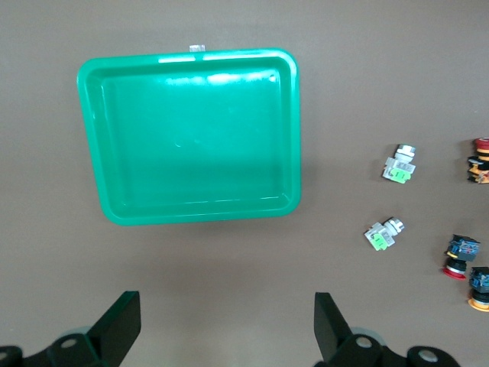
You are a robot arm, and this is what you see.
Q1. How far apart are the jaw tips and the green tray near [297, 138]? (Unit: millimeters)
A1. 356 millimeters

